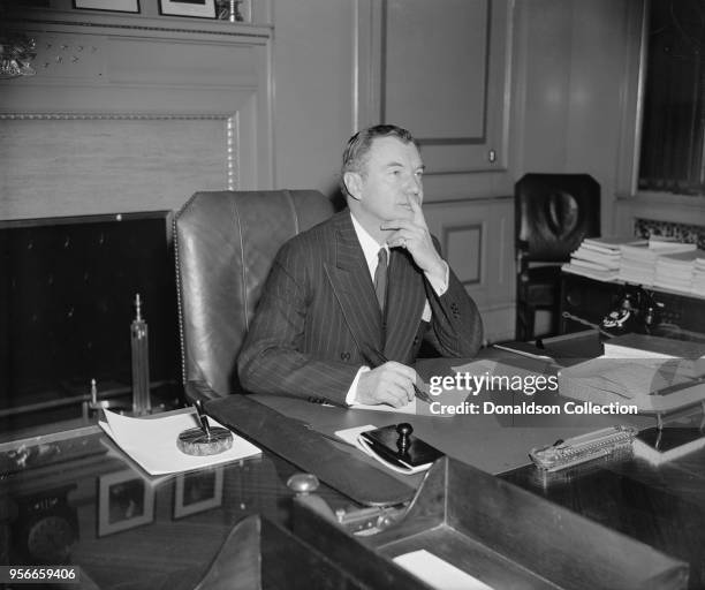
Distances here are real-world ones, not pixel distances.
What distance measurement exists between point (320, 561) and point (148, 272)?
8.88ft

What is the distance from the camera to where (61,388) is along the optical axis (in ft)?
10.8

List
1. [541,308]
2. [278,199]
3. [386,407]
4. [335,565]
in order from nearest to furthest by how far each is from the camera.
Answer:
[335,565] → [386,407] → [278,199] → [541,308]

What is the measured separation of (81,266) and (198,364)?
1.35m

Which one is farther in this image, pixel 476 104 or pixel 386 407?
pixel 476 104

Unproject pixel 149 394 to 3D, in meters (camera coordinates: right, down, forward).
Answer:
(-0.84, 0.41, 3.42)

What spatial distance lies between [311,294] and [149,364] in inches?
63.1

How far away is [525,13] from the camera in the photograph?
15.4 ft

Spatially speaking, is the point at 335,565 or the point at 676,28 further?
the point at 676,28

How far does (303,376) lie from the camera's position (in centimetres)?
180

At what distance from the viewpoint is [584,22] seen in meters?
4.89

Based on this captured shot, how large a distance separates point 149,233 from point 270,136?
726 mm

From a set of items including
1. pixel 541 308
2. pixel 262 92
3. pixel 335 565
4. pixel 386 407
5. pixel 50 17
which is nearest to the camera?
pixel 335 565

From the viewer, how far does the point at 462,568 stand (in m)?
1.01

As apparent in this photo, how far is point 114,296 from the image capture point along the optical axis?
3387 millimetres

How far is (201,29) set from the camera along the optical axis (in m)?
3.38

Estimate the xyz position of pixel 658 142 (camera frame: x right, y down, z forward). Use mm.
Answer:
(1748, -872, 4723)

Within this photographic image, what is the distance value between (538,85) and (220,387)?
11.2 feet

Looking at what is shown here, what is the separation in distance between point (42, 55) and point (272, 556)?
253cm

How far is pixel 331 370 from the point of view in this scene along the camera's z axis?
178cm

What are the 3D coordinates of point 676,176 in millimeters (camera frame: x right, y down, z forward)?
(1810, -659, 4613)

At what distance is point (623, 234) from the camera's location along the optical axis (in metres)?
4.95

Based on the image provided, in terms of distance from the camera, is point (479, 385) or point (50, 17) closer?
point (479, 385)
